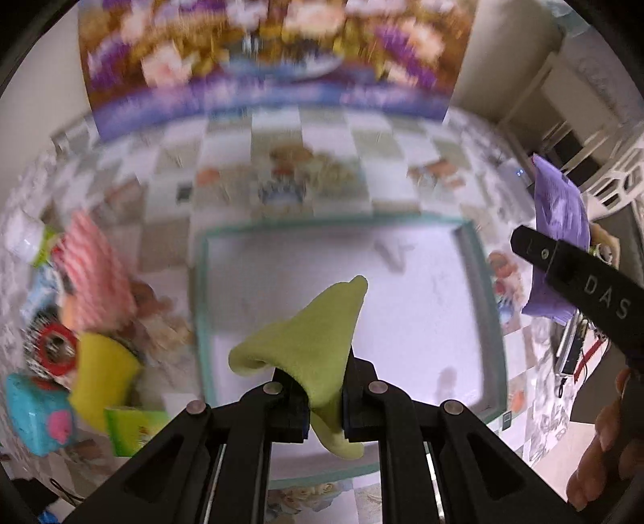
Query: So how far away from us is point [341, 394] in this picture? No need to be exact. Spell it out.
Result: eight centimetres
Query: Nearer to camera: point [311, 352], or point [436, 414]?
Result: point [436, 414]
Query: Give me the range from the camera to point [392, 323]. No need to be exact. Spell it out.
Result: twenty-three centimetres
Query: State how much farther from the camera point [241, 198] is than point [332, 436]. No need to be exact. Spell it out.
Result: sixteen centimetres
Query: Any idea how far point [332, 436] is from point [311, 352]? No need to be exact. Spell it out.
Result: three centimetres
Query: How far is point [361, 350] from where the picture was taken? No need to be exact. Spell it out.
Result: twenty-two centimetres
